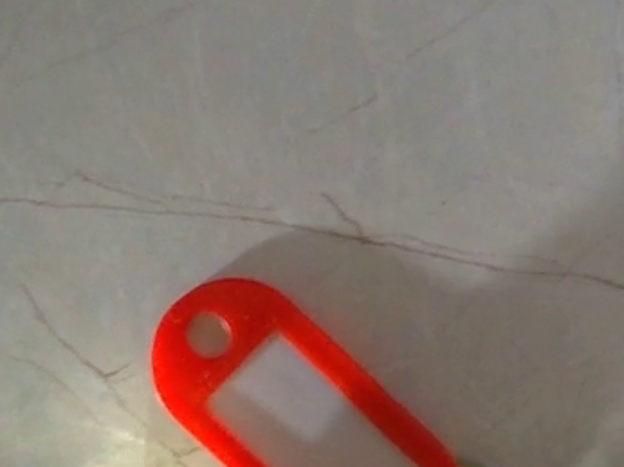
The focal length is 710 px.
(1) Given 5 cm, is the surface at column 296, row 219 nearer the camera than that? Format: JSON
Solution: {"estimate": false}
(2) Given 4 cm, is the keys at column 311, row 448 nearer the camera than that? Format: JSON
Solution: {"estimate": false}
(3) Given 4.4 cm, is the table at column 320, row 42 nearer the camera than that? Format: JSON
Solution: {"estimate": false}
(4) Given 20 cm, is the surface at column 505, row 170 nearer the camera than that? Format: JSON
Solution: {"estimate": true}
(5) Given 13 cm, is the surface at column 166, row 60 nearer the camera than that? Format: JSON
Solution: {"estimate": true}
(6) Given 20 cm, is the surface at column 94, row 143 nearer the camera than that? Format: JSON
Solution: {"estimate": true}
